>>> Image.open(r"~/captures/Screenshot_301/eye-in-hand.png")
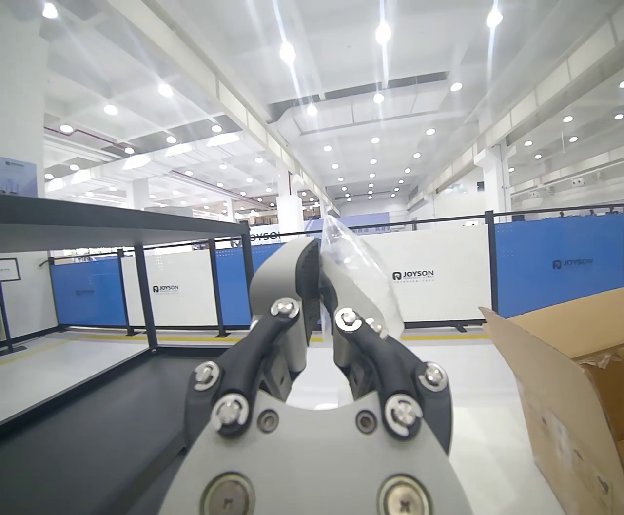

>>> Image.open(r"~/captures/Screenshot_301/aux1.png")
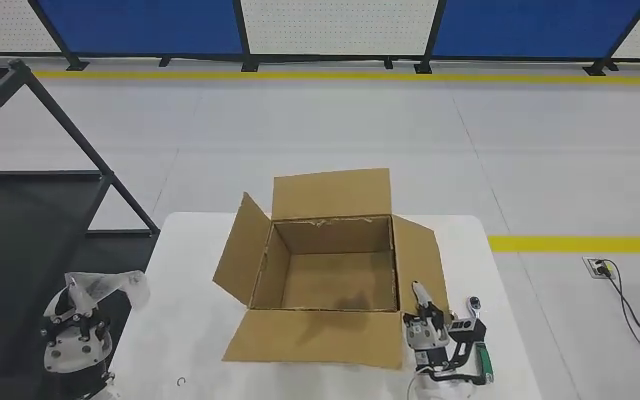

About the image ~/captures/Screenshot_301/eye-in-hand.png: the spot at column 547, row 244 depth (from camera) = 2.04 m
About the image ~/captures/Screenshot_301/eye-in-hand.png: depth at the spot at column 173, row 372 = 0.56 m
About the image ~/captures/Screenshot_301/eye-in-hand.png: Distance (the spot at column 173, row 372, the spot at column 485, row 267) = 2.53 m
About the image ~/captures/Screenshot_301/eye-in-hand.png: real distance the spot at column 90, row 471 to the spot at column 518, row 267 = 2.86 m
